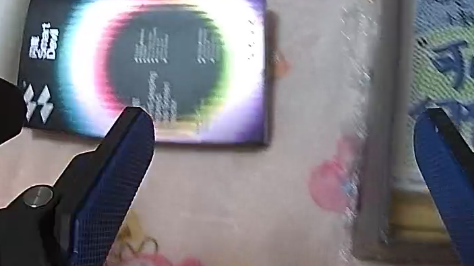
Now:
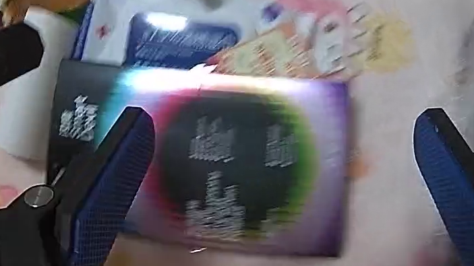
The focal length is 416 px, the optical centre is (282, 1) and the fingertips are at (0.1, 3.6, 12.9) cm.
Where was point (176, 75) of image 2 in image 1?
out of view
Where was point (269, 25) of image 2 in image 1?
out of view
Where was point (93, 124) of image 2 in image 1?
[55, 46]
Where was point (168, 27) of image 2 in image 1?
out of view
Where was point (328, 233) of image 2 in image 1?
[252, 122]
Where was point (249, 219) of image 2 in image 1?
[181, 112]
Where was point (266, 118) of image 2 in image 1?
[196, 25]
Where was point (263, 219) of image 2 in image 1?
[195, 112]
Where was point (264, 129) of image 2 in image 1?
[195, 34]
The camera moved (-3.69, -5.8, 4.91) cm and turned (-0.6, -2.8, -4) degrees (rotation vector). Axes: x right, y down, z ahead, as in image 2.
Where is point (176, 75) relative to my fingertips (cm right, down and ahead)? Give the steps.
Same point in image 1: out of view, so can't triangulate
Estimated depth ~ 24.1 cm
Right of the camera ~ -6.3 cm
Down from the camera ~ 4.4 cm
Offset = (right, down, depth) - fingertips = (-6.3, 4.4, 24.1) - (0.1, 3.6, 12.9) = (-6.4, 0.8, 11.2) cm
Between the fingers? no
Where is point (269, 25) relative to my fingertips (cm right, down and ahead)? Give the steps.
Same point in image 1: out of view, so can't triangulate
Estimated depth ~ 27.6 cm
Right of the camera = (x - centre x) * depth / focal length = (269 - 282) * 27.6 / 416 = -0.9 cm
Down from the camera = (y - centre y) * depth / focal length = (25 - 1) * 27.6 / 416 = 1.6 cm
Offset = (right, down, depth) - fingertips = (-0.9, 1.6, 27.6) - (0.1, 3.6, 12.9) = (-1.0, -2.0, 14.7) cm
Between the fingers? no
